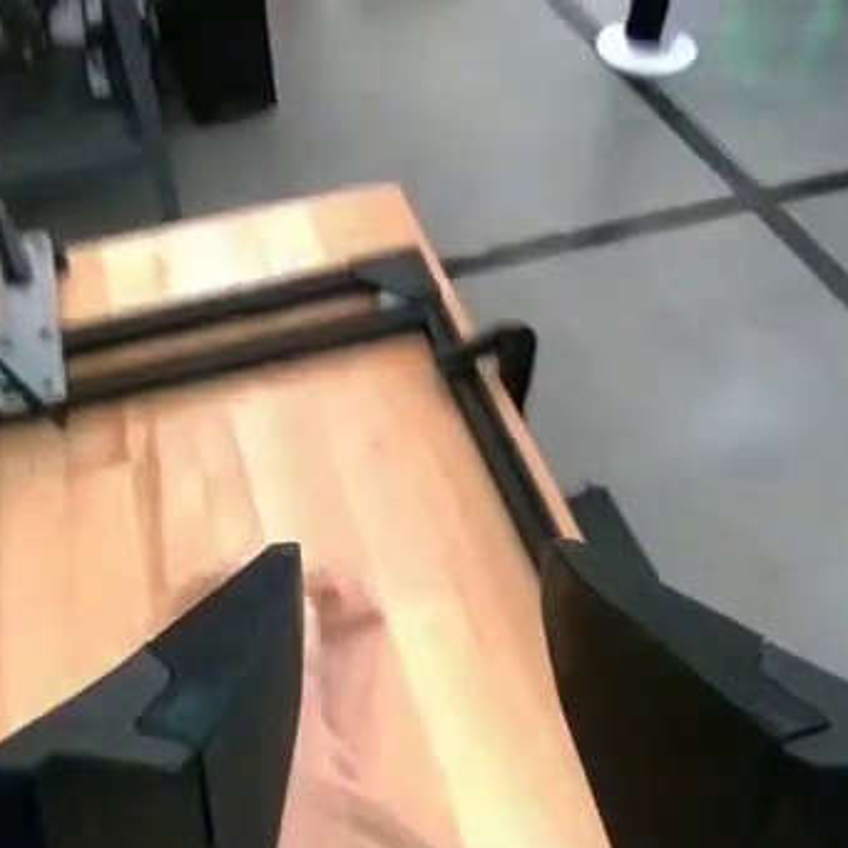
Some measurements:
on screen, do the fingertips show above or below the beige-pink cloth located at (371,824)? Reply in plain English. The fingertips appear above the beige-pink cloth located at (371,824) in the picture.
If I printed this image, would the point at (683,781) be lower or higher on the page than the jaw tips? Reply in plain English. In the image, the point at (683,781) appears lower than the jaw tips.
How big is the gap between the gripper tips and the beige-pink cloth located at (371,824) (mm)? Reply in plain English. 358 millimetres from the fingertips.
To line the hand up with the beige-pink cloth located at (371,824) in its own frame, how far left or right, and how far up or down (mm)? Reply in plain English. Shift 5 millimetres right and 276 millimetres down.
